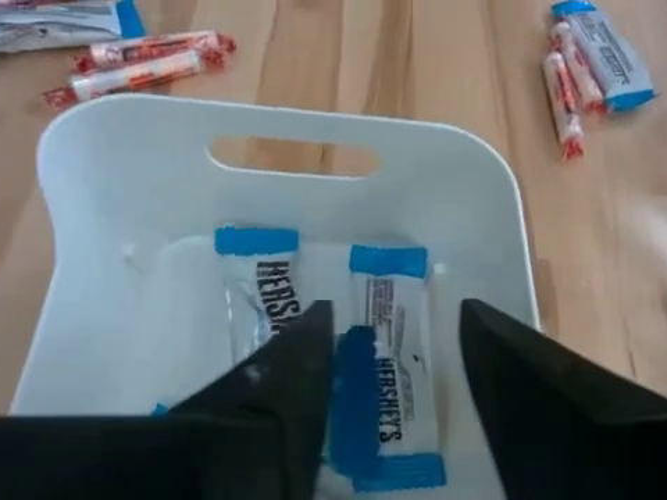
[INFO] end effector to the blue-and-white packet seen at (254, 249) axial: 0.074 m
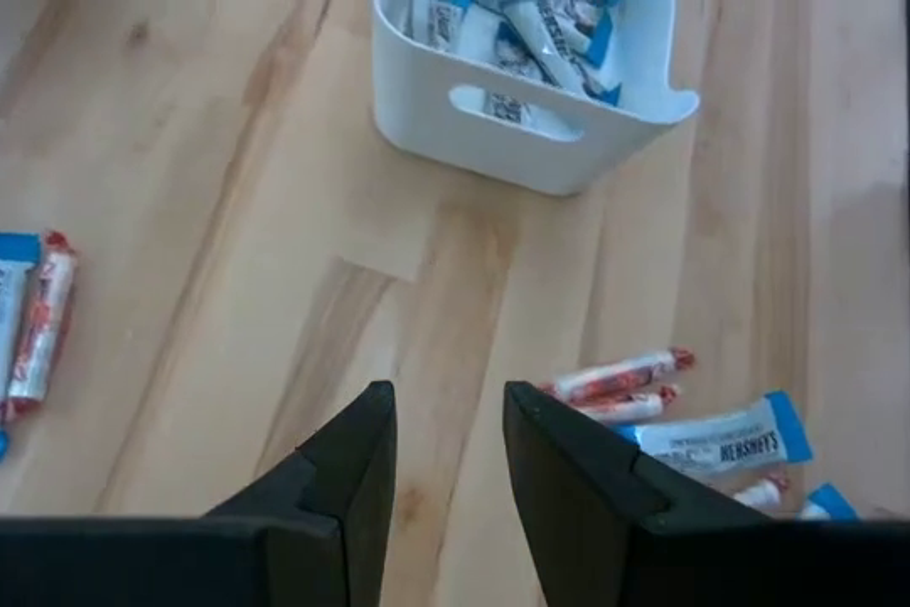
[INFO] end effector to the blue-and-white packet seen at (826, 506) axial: 0.112 m
